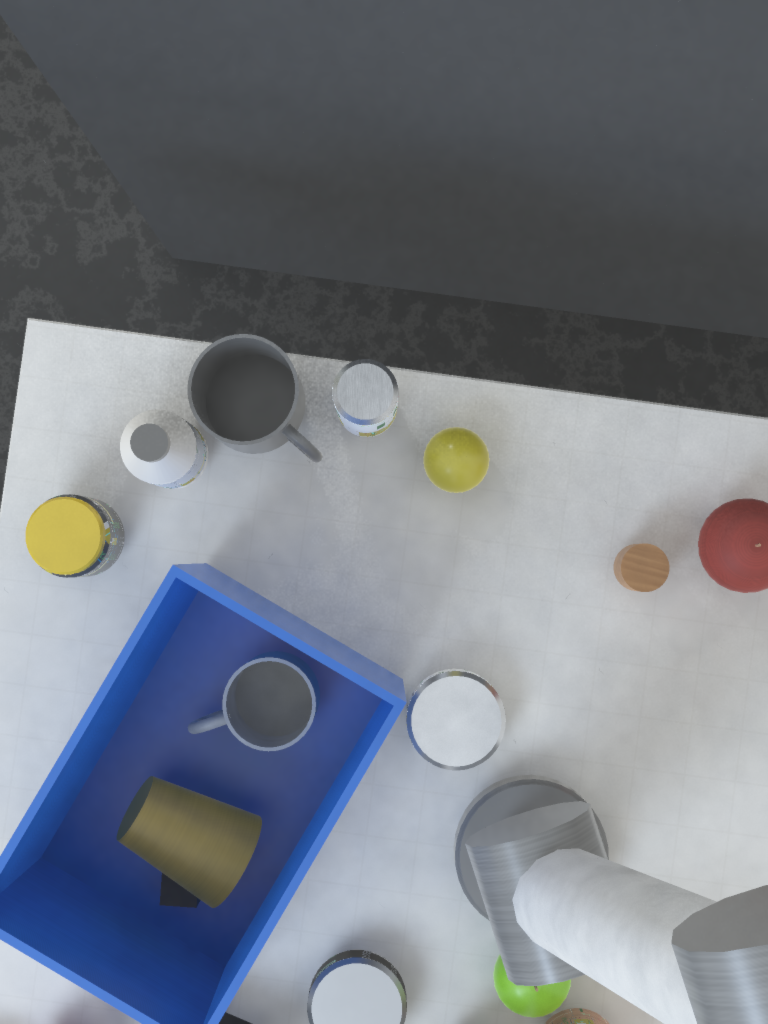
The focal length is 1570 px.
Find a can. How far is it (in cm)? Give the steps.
Pixel: (365, 397)
Endpoints: (333, 398), (397, 398)
Size in pixels = 397 - 333 = 64 px
Real size: about 5.1 cm
Distance from the camera = focal length * real size / size in pixels = 1570 * 5.1 / 64 = 125.1 cm
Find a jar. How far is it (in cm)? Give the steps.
Pixel: (74, 536)
Endpoints: (75, 495), (75, 576)
Size in pixels = 576 - 495 = 81 px
Real size: about 6.6 cm
Distance from the camera = focal length * real size / size in pixels = 1570 * 6.6 / 81 = 127.9 cm
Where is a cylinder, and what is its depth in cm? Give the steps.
Pixel: (641, 567)
Endpoints: (614, 568), (668, 568)
Size in pixels = 668 - 614 = 54 px
Real size: about 4.5 cm
Distance from the camera = focal length * real size / size in pixels = 1570 * 4.5 / 54 = 130.8 cm
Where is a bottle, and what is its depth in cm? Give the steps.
Pixel: (163, 449)
Endpoints: (148, 482), (180, 417)
Size in pixels = sqrt((180 - 148)^2 + (482 - 417)^2) = 72 px
Real size: about 5.8 cm
Distance from the camera = focal length * real size / size in pixels = 1570 * 5.8 / 72 = 126.5 cm
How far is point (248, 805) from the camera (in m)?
1.365
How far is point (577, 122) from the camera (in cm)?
128.7
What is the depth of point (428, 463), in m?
1.334
